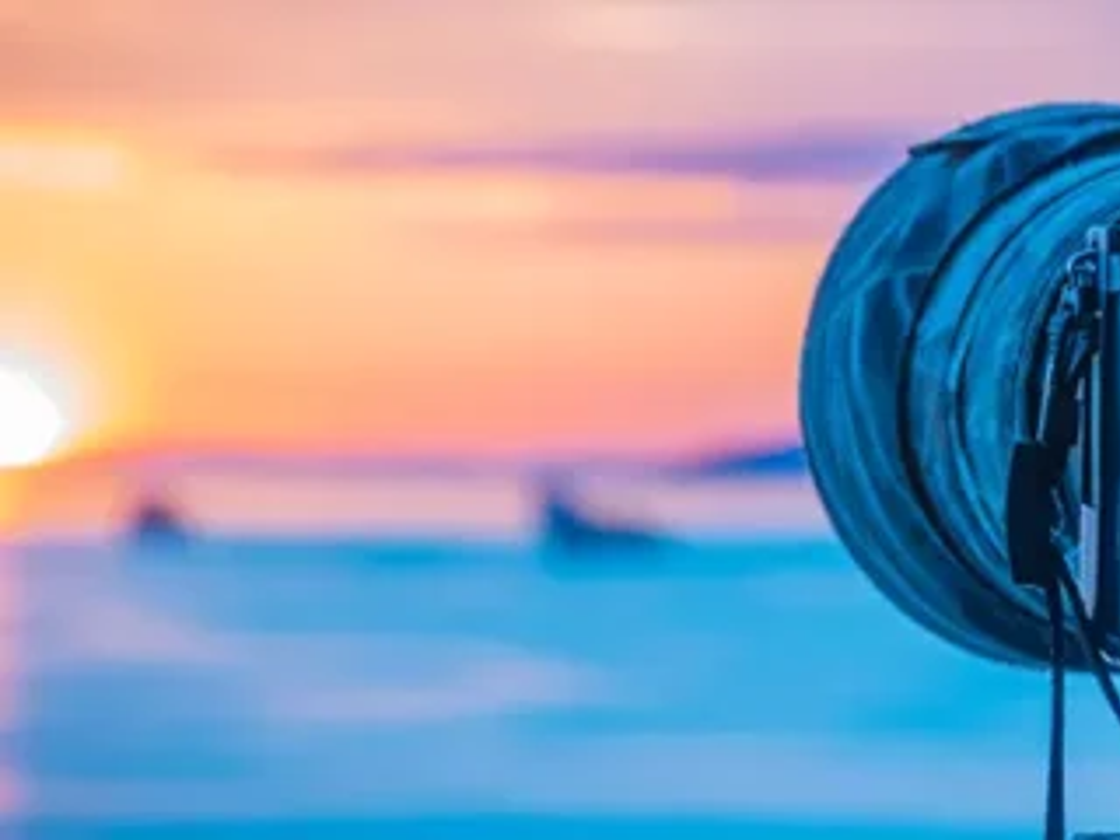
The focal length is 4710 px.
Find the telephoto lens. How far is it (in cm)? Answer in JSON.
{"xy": [978, 337], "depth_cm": 91.0}
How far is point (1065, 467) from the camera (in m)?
0.818
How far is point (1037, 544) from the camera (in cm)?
80.2
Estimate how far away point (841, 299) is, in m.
0.983
